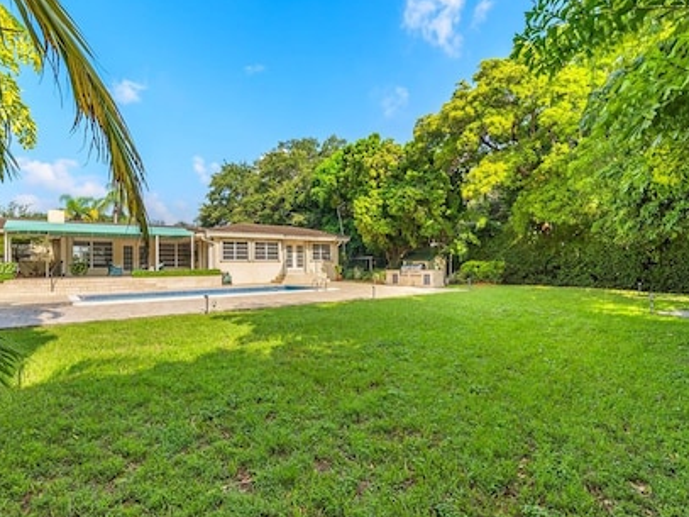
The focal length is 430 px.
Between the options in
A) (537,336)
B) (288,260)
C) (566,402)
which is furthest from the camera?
(288,260)

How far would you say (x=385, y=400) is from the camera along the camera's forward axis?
4.62 m

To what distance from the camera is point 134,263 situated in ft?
80.3

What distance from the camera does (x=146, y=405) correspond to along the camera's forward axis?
4486mm

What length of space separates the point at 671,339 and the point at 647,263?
11.0 meters

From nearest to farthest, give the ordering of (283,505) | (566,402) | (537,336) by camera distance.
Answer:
(283,505) → (566,402) → (537,336)

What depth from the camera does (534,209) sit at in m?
18.9

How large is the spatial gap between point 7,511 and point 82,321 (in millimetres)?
8013

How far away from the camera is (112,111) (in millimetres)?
1567

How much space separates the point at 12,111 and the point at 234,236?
16527 mm

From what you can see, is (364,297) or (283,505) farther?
(364,297)

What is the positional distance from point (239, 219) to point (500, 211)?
2053 cm

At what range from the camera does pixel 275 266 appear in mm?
24097

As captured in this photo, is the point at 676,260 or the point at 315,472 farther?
the point at 676,260

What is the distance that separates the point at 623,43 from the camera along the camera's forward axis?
3.40 metres

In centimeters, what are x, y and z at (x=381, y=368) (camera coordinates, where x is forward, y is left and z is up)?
(583, -51, -152)

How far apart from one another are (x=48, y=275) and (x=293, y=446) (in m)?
22.5

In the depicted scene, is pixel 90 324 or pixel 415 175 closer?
pixel 90 324

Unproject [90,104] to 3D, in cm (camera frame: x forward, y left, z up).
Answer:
(151, 88, 53)

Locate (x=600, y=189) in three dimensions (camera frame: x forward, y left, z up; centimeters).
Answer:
(1212, -719, 193)

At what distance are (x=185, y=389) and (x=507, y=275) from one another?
19329mm

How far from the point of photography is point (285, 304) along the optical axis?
13048 millimetres

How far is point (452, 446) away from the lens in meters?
3.53
